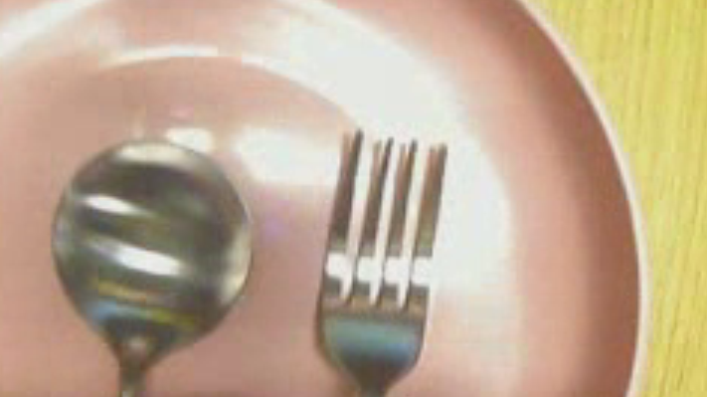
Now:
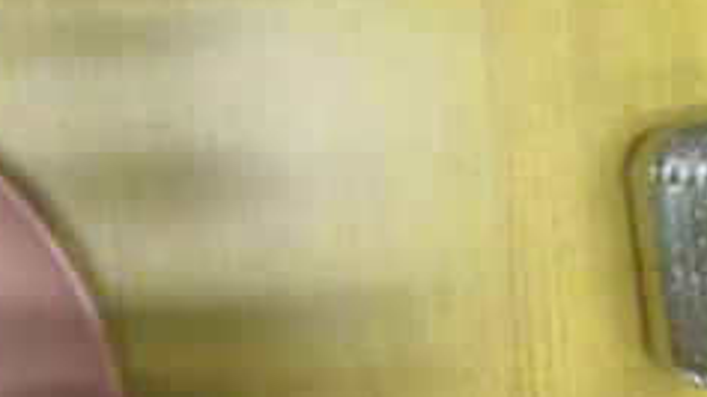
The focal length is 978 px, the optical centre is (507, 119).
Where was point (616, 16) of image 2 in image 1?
out of view
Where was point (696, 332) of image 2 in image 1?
out of view
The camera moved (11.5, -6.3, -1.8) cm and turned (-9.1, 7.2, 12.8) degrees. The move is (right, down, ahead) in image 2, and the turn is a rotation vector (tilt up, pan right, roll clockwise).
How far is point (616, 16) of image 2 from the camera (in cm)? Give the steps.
Match in image 1: out of view, so can't triangulate
Estimated depth ≈ 35.2 cm
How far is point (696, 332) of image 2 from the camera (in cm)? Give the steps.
Match in image 1: out of view, so can't triangulate
Estimated depth ≈ 31.4 cm
